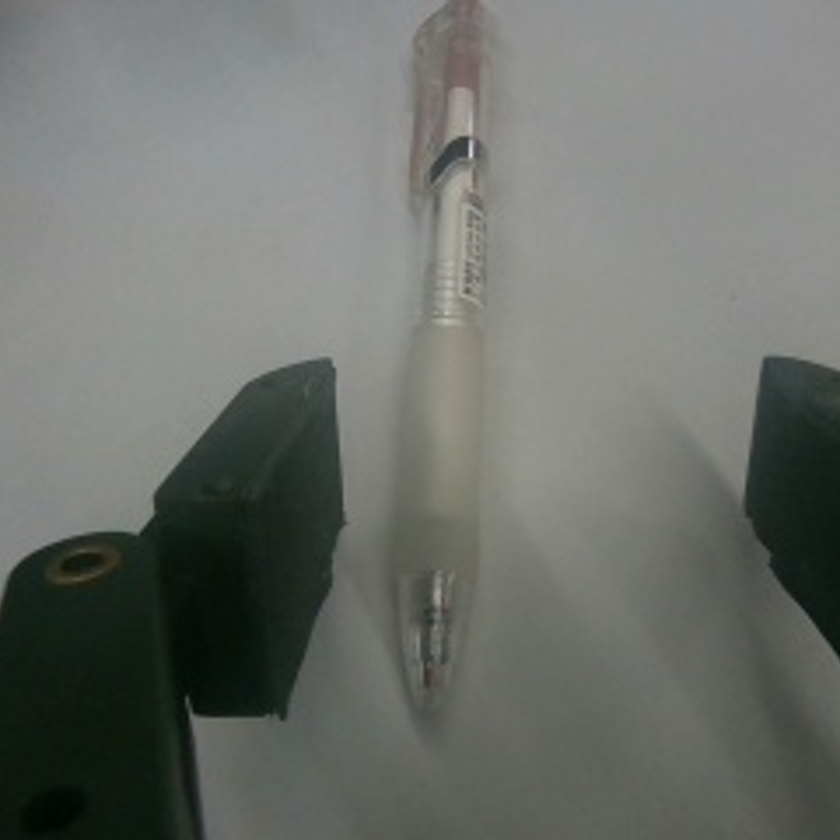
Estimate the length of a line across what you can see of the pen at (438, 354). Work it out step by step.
Real size ≈ 1.1 cm
Opposite edges: (411, 354), (481, 356)
Size in pixels = √((481 − 411)² + (356 − 354)²) = 70 px
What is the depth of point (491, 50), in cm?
16.7
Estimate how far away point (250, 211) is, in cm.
14.5
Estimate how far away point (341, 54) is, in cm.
16.8
